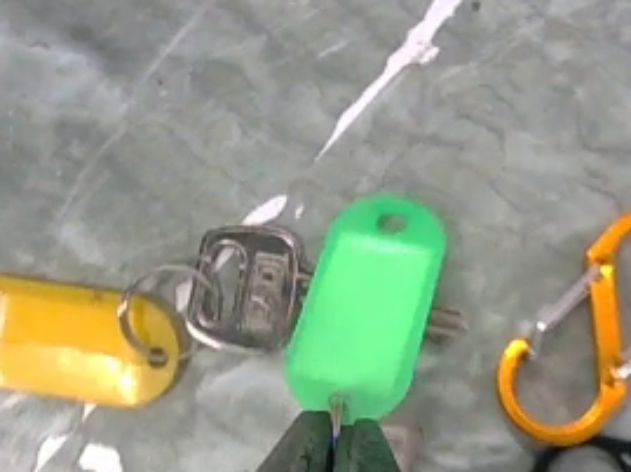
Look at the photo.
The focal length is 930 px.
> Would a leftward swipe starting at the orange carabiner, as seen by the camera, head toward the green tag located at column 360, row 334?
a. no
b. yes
b
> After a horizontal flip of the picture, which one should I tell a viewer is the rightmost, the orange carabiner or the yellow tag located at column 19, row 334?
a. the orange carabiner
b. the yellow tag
b
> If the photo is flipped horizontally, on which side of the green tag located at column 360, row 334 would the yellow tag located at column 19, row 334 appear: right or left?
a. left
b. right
b
